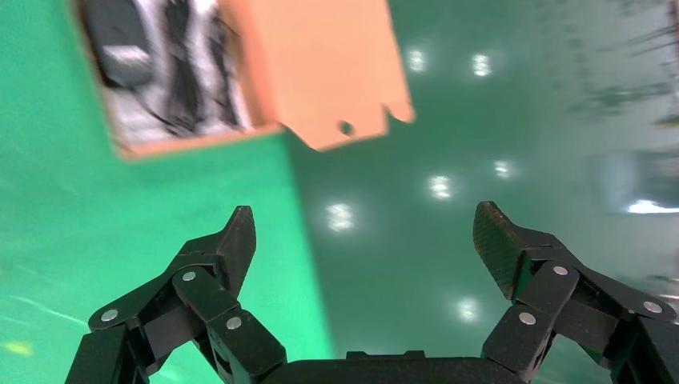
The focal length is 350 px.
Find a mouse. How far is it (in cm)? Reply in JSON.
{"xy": [114, 23], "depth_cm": 36.8}
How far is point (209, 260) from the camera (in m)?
0.109
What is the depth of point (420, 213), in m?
0.650
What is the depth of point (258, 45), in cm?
44.7
